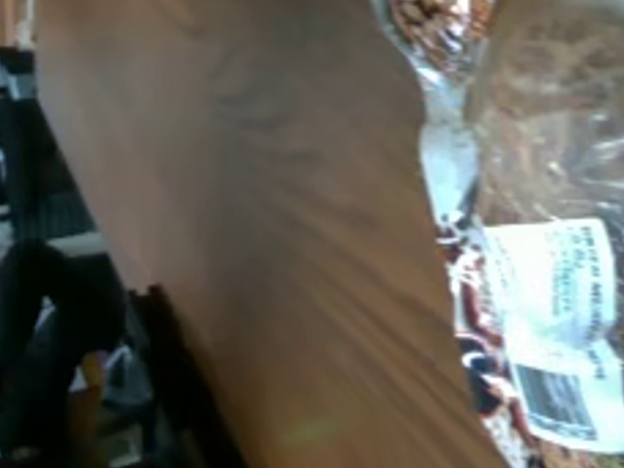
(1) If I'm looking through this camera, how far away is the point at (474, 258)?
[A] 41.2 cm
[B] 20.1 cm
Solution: B
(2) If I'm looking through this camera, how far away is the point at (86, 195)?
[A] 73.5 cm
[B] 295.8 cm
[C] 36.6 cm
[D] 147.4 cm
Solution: A
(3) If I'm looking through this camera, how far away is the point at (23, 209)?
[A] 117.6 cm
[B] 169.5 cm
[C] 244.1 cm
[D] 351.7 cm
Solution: D
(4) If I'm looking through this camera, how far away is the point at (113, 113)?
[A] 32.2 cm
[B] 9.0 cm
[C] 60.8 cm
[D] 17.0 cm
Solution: C
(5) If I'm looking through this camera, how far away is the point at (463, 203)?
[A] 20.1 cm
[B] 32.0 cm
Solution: A
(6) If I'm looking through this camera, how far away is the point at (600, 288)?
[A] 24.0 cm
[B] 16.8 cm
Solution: B
